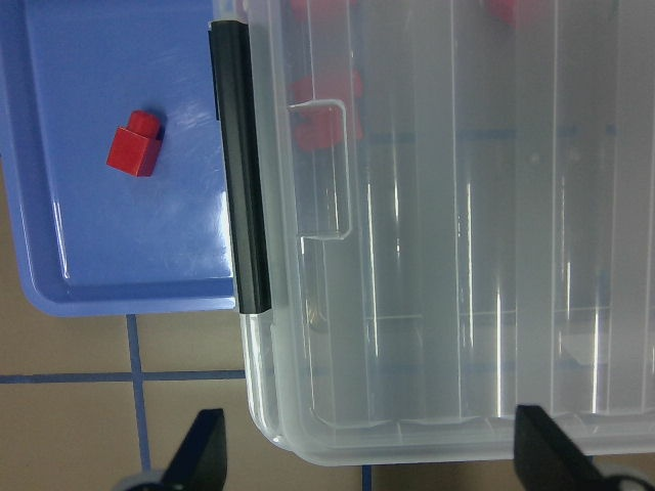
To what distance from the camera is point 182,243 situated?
0.475 meters

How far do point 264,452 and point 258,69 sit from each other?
0.402 metres

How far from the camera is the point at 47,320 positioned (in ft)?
1.612

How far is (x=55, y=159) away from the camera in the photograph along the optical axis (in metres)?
0.461

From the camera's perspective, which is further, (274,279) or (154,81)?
(154,81)

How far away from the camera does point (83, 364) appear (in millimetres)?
500

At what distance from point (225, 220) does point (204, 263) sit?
0.049m

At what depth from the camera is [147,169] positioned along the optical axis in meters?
0.448

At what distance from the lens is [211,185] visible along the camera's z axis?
46.5 centimetres

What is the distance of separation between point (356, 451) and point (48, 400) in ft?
1.238

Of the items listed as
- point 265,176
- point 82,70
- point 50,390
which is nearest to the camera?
point 265,176

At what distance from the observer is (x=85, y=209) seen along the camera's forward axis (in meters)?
0.469

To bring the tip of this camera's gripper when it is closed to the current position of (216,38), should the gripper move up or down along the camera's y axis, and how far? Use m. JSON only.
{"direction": "up", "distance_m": 0.179}

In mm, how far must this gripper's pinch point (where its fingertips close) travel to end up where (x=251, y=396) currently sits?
177

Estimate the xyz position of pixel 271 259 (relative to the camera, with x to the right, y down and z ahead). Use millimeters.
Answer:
(-37, 8, 301)

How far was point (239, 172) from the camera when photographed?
0.945ft

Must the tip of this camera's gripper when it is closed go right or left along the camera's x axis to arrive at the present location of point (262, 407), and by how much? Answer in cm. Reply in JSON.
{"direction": "left", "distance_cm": 5.8}

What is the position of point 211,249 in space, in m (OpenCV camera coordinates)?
(-0.119, 0.002, 0.475)

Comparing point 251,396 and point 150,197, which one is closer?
point 251,396

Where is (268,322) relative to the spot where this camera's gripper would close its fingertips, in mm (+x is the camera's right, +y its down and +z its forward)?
(-53, -8, 150)

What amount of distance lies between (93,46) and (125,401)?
359 millimetres

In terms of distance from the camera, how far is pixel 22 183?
1.450ft

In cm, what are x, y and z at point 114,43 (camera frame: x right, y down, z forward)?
(-20.2, -19.1, 44.3)

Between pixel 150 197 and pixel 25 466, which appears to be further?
pixel 25 466

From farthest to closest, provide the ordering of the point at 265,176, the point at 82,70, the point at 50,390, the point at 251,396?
the point at 50,390 > the point at 82,70 > the point at 251,396 > the point at 265,176

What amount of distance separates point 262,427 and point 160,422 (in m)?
0.248

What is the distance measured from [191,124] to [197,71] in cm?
4.9
